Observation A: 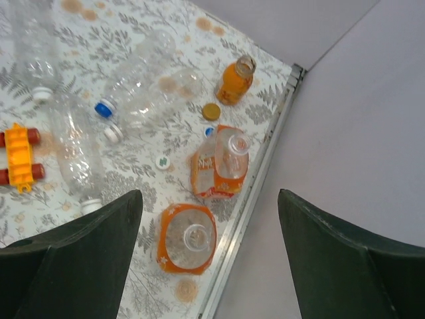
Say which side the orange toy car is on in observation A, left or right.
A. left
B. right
A
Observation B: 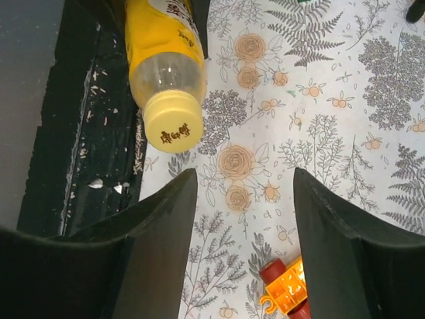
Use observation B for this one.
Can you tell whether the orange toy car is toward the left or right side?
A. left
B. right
B
